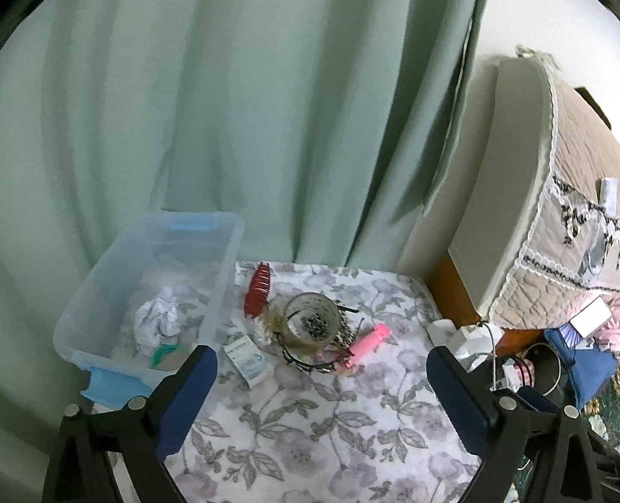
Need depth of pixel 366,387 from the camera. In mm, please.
Maybe 362 millimeters.

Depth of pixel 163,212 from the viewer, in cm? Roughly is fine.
That's 41 centimeters.

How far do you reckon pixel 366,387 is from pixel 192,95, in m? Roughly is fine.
Somewhere around 0.54 meters.

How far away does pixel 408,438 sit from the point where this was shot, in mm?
I'd say 288 millimeters.

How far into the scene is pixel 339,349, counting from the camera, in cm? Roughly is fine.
Around 40 centimeters.

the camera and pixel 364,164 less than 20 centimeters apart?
nope

